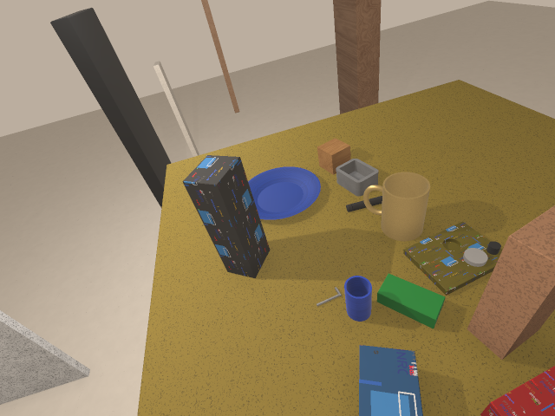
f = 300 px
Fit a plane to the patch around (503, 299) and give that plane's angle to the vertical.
0°.
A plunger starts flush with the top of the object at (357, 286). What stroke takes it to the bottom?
5.9 cm.
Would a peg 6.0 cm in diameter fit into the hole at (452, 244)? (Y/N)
N.
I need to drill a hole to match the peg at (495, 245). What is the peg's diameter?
1.6 cm.
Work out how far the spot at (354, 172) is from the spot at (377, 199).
11.8 cm.
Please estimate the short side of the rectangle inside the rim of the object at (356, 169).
4.7 cm.
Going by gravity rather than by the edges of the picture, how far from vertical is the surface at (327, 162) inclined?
0°.
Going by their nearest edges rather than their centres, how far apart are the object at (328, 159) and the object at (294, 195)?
4.6 cm.
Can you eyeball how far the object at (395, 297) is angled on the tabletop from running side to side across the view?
38°.
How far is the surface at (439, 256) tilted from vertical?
90°.
